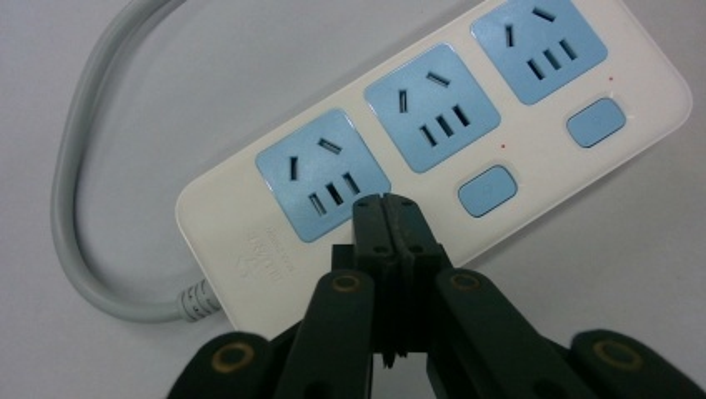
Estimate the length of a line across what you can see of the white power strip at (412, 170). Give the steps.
Real span ≈ 16.4 cm
Opposite edges: (215, 291), (642, 29)
Apparent span = √((642 - 215)² + (291 - 29)²) = 501 px
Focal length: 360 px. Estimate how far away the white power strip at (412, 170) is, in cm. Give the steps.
Distance = focal length × real span / apparent span = 360 × 16.4 / 501 = 11.8 cm
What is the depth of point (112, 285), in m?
0.147
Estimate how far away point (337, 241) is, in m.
0.115
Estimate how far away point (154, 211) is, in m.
0.150
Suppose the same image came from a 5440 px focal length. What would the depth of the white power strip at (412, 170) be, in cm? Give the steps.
Distance = focal length × real span / apparent span = 5440 × 16.4 / 501 = 178.1 cm
